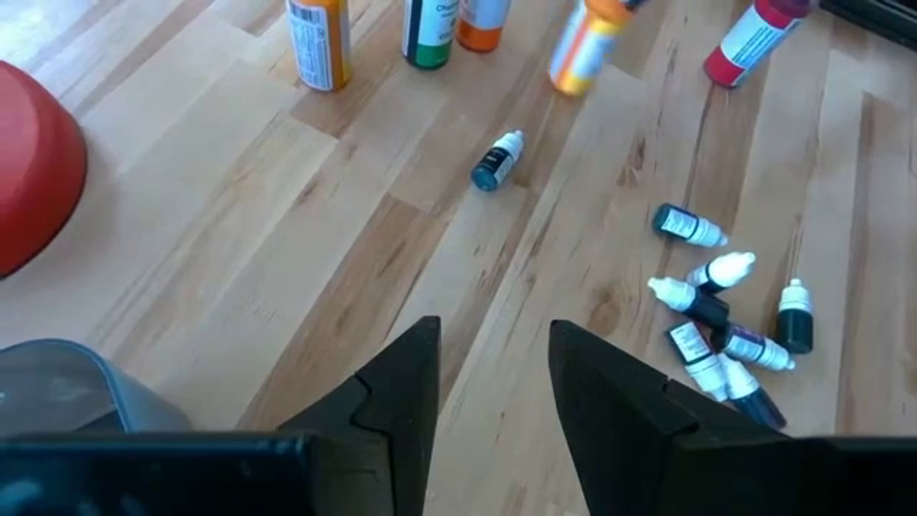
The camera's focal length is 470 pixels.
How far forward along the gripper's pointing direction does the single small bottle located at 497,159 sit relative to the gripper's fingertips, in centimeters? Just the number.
19.7
